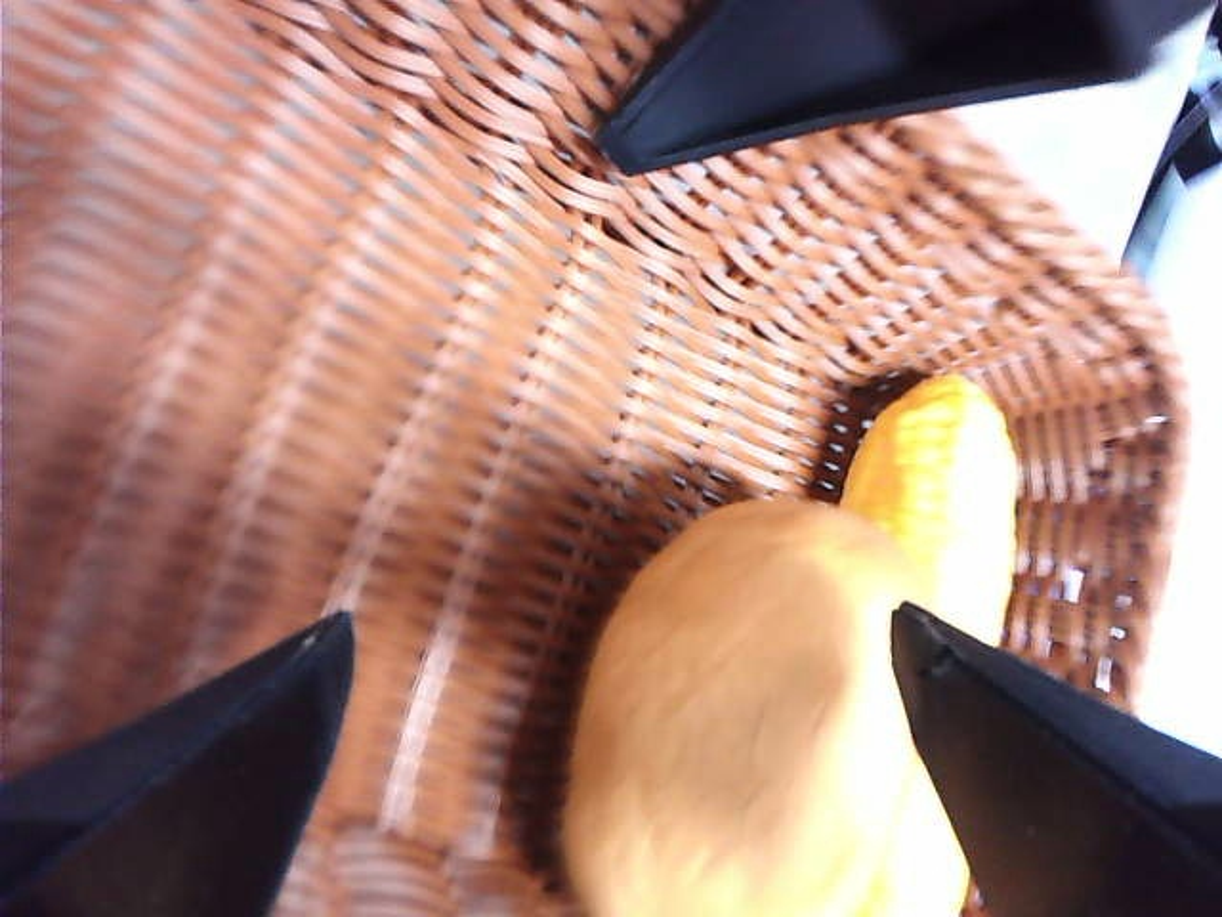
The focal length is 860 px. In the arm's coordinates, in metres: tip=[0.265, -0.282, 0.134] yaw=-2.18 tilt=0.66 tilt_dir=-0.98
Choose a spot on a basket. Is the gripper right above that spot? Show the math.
Basket: pixel (358, 344)
Going straight down, the gripper lands at: (545, 650)
Error right in the image: about -0.044 m
Error up in the image: about 0.062 m
Image right, in the arm's axes = (cos(yaw), sin(yaw)) = (cos(-2.18), sin(-2.18)) = (-0.572, -0.820)
Image up, in the arm's axes = (-sin(yaw), cos(yaw)) = (0.820, -0.572)
Move = error right * image right + error up * image up = -0.044 * (-0.572, -0.820) + 0.062 * (0.820, -0.572) = (0.076, 0.001) m
Goal = tip + move = (0.265, -0.282) + (0.076, 0.001) = (0.341, -0.281) m
Distance to move = sqrt(0.076^2 + 0.001^2) = 0.076 m
Lined up (within 0.02 m)? 0.076 >= 0.02, so no
